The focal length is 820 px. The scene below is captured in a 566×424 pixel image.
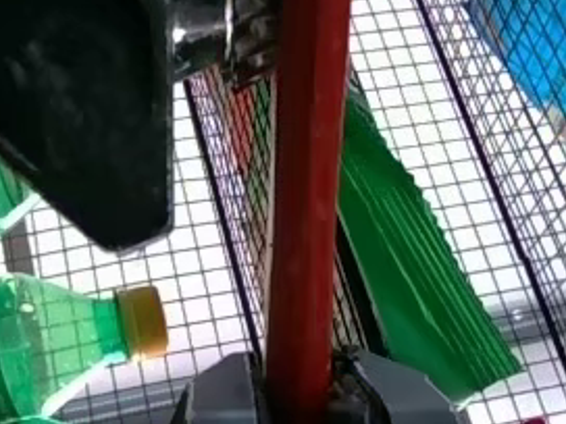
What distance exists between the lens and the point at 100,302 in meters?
0.338

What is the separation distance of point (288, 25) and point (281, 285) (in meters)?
0.024

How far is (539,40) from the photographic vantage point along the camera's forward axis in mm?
387

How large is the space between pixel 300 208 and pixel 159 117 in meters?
0.022

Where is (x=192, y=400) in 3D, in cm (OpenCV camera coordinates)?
(-0.9, 1.9, 8.0)

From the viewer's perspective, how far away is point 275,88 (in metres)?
0.079

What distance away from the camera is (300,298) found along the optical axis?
0.081 metres

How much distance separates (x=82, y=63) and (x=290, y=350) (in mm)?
36

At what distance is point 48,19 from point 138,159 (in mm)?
12

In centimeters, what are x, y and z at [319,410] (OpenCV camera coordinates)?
(0.4, 2.0, 8.3)

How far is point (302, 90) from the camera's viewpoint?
3.02 inches

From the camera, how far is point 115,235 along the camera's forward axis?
2.45 inches

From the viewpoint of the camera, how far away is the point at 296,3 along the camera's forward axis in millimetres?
75

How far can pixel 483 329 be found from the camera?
0.164 meters

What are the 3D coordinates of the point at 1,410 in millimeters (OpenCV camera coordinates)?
(-110, 77, 306)

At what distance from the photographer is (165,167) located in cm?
6.2
